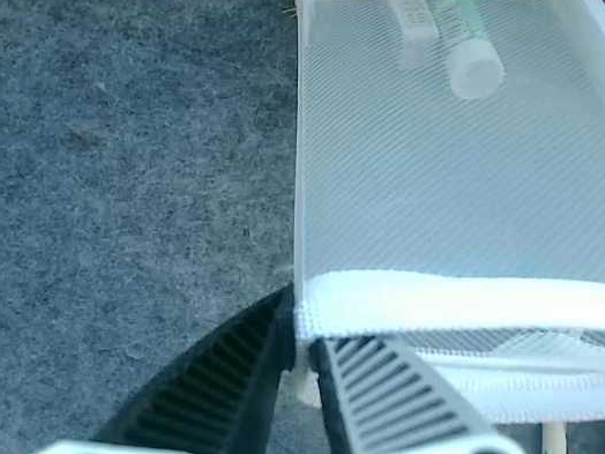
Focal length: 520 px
From the camera's point of view, is the small white stick at (405, 7) or the pouch at (464, 169) farther away?

the small white stick

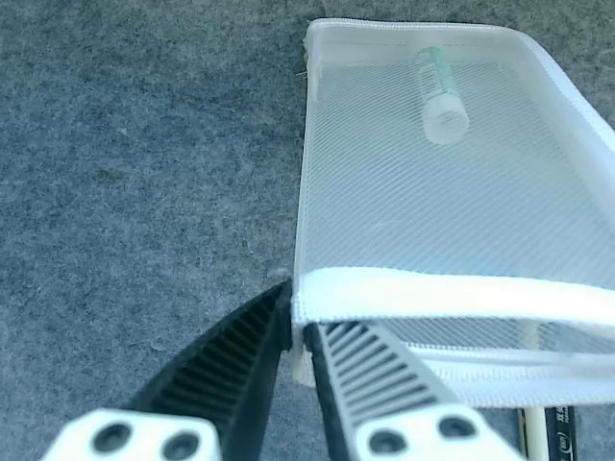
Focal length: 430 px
From the camera's point of view, is the spot at (14, 211) or the spot at (504, 134) farther away?

the spot at (14, 211)

